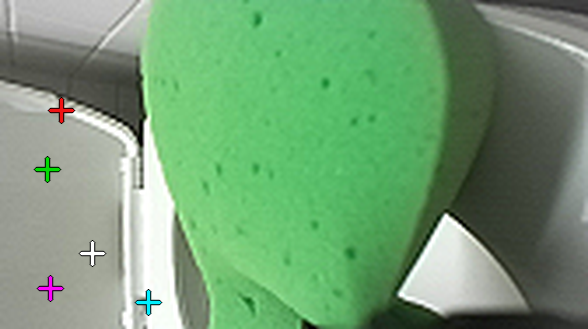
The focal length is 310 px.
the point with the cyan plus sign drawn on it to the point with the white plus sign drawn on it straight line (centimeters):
9.3
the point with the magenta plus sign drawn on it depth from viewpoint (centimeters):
34.8
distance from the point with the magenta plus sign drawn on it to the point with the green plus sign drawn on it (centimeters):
13.7
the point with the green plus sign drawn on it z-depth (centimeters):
35.0
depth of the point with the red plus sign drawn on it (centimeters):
34.8
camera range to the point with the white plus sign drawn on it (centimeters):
36.7
